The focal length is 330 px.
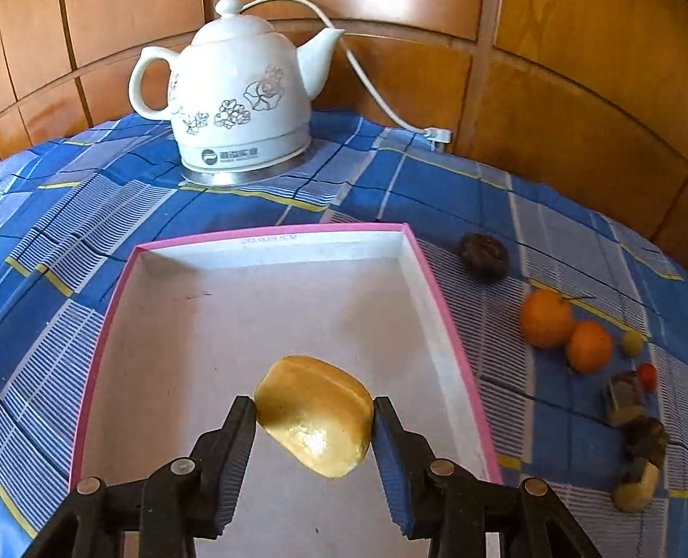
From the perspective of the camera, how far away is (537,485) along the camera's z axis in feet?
0.201

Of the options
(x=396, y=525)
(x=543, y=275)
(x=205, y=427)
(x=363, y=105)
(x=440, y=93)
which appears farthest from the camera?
(x=363, y=105)

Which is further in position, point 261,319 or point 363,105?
point 363,105

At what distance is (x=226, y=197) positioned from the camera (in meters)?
0.283

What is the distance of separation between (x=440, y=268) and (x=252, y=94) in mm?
218

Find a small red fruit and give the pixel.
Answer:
(646, 376)

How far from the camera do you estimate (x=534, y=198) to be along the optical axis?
1.148ft

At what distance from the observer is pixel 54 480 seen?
9.9cm

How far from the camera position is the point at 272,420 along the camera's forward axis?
0.359 feet

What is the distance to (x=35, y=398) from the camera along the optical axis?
13.0 cm

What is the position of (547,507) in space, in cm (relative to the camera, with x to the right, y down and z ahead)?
(5.2, 5.2, 5.3)

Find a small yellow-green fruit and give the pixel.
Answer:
(632,343)

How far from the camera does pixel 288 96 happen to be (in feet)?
0.888

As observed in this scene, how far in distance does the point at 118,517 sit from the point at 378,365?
0.146 metres

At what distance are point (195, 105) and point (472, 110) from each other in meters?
0.343

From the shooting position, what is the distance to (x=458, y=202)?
0.310 metres

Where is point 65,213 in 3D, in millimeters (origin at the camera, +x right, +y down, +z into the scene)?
(-302, -86, 257)

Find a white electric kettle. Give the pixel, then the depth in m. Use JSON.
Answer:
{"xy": [239, 104], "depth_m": 0.251}

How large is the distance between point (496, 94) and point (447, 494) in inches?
17.82

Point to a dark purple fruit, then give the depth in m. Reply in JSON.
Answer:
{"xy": [483, 257], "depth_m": 0.224}

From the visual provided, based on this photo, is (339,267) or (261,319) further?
(339,267)
